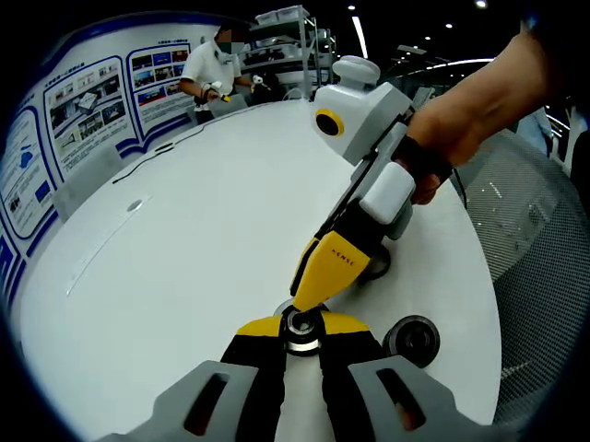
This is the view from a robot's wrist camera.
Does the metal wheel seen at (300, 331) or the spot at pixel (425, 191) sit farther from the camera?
The spot at pixel (425, 191)
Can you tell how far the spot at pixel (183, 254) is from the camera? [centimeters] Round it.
20 cm
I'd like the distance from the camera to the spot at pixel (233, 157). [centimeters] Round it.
41 cm
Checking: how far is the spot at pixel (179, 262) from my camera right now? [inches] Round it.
7 in
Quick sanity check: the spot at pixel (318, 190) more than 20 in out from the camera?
No
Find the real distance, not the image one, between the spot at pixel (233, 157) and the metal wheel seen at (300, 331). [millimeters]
401 mm
